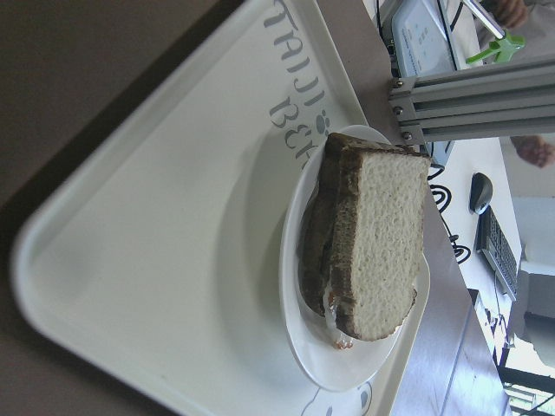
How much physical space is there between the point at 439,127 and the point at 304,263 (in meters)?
0.228

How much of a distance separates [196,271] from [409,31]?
0.564 meters

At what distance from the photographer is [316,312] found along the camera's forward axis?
299 millimetres

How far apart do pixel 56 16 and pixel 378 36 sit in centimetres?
30.4

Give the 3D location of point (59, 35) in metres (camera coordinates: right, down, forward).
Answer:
(-0.092, -0.074, 0.168)

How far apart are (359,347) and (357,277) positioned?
0.104 meters

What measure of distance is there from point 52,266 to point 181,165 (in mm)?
82

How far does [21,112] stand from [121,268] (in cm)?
8.0

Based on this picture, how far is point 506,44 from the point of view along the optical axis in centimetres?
84.6

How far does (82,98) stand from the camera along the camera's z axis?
0.579ft

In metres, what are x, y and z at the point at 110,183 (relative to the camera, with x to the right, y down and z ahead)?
(-0.078, -0.013, 0.188)

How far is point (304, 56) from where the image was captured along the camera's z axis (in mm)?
301

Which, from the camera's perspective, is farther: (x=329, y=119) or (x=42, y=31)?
(x=329, y=119)

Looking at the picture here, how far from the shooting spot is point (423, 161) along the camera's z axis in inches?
12.26

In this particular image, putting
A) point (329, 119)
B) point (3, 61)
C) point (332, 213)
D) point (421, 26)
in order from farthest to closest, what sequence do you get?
point (421, 26), point (329, 119), point (332, 213), point (3, 61)

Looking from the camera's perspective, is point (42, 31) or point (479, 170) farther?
point (479, 170)

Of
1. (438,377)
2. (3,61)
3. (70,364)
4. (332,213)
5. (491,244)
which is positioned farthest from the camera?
(491,244)

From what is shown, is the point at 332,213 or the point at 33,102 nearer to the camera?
the point at 33,102

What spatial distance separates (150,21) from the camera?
0.201 meters

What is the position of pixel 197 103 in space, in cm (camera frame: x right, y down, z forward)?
(-4.5, -6.0, 22.7)

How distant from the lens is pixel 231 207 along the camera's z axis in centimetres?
25.0

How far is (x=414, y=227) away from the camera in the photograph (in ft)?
1.037

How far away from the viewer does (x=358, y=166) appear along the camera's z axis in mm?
257
